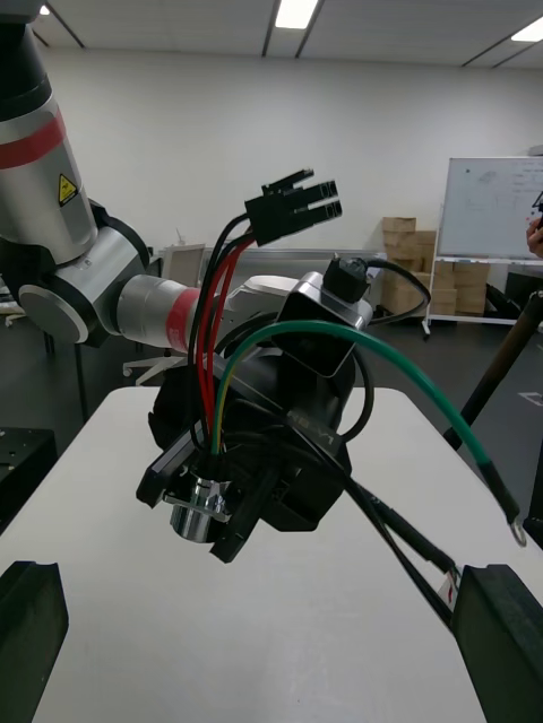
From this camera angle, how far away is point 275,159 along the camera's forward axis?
4690 millimetres

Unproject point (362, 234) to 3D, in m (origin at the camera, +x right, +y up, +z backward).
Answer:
(1.089, 1.441, -4.971)

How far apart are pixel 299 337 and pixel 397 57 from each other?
5.307 meters

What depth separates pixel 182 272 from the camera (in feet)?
10.078

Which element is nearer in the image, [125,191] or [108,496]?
[108,496]

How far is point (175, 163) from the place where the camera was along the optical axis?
4.620 m

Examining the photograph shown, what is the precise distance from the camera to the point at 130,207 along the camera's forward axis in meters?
4.698

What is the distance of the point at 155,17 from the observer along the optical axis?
3.716 m

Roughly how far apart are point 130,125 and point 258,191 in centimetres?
144.4

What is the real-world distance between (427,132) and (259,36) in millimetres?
1988

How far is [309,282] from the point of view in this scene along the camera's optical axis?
8.68 inches

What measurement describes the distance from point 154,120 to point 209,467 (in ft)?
16.724

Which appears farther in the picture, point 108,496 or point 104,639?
point 108,496

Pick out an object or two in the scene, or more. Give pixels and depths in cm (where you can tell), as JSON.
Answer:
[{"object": "plug", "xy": [294, 209]}, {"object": "socket", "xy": [196, 505], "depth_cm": 19.6}]

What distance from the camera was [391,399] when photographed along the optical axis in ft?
3.526

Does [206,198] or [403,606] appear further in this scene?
[206,198]

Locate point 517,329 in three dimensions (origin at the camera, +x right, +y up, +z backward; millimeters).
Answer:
(578, 77, -1011)

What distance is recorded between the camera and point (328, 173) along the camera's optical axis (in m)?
4.772
